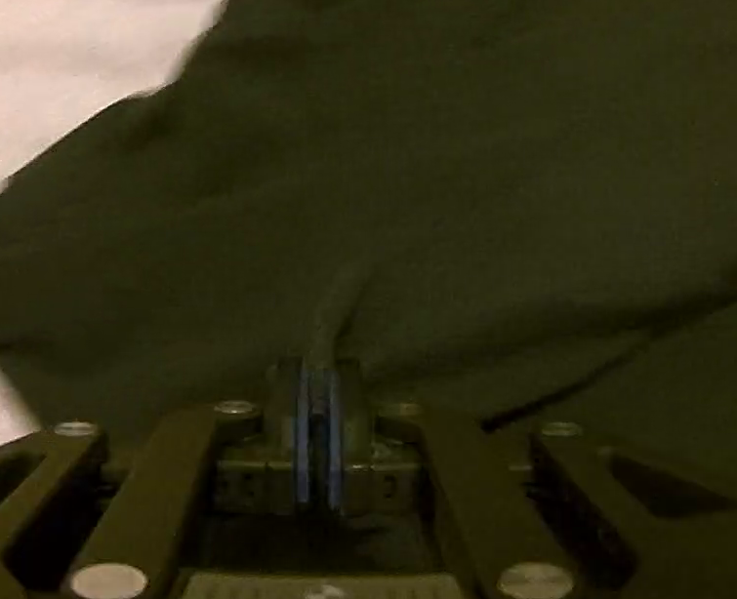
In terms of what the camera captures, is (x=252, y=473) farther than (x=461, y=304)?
No

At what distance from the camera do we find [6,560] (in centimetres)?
6.5

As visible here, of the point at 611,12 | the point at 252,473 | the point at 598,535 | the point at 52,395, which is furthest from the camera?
the point at 611,12

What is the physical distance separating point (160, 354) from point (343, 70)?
140mm

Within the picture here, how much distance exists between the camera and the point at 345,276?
26.4 centimetres

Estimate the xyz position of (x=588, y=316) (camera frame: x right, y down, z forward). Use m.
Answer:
(0.085, 0.008, 0.276)

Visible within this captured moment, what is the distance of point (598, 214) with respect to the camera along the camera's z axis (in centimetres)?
29.6

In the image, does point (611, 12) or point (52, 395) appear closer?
point (52, 395)

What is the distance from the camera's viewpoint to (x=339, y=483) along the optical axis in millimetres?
105

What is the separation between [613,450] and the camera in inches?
3.73

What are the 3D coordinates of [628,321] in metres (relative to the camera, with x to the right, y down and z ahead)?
(0.105, 0.011, 0.283)

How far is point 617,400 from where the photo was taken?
273 mm

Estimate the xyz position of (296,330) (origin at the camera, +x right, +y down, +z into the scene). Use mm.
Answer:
(-25, 11, 253)

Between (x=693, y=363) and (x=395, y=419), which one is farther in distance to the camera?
(x=693, y=363)

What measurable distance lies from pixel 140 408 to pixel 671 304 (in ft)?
0.696

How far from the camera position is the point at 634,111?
12.83 inches

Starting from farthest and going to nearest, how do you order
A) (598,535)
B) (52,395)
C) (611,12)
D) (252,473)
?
(611,12) → (52,395) → (252,473) → (598,535)

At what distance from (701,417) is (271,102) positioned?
21.7 cm

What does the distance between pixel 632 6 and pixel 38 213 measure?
311 millimetres

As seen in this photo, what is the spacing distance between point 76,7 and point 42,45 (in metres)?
0.024

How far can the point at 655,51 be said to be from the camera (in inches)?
13.59

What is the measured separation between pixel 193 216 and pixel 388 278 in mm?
75

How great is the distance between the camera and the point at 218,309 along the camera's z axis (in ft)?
0.822
